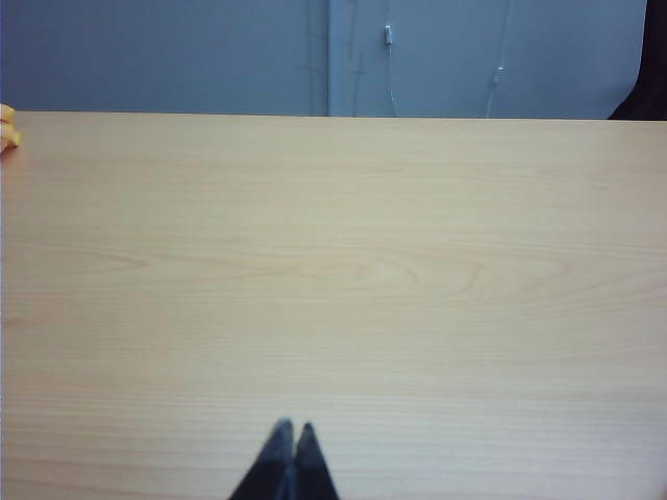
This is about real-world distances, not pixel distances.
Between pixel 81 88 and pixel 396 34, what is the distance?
1.394 m

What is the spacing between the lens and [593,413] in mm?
267

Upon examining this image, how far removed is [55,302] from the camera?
357 mm

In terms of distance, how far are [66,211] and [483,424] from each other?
1.425ft

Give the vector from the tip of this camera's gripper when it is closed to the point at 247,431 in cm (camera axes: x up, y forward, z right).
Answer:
(-6.2, 16.8, -4.3)

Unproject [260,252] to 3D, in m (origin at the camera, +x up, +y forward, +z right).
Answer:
(-0.001, 0.411, -0.072)

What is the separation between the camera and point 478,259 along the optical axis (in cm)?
39.6

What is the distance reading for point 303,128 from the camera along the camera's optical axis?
67.5 centimetres

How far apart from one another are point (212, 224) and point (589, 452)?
1.155ft

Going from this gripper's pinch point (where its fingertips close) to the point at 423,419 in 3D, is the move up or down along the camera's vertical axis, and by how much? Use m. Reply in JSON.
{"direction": "down", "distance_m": 0.056}

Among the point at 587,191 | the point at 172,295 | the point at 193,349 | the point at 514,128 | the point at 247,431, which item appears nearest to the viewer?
the point at 247,431

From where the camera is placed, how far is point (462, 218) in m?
0.459

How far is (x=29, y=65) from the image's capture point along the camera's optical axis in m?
2.050

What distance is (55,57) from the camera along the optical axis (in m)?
2.032

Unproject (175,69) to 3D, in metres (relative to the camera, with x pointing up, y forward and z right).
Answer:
(0.788, 2.057, -0.721)

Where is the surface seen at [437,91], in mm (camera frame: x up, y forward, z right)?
(695, 2056, 411)

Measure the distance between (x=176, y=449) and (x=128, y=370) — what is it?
0.073 meters

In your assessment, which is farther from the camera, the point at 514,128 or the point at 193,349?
the point at 514,128

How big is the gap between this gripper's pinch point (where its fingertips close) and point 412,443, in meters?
0.177

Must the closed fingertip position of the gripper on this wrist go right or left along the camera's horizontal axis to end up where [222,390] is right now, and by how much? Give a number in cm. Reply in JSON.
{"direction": "left", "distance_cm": 6.3}

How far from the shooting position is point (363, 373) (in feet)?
0.969

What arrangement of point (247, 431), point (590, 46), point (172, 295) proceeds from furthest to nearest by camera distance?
point (590, 46) → point (172, 295) → point (247, 431)

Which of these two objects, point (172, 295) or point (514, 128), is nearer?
point (172, 295)

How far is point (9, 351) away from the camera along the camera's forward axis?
315mm

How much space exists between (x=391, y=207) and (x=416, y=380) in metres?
0.225

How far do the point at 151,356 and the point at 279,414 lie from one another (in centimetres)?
10.0

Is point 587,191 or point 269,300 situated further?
point 587,191
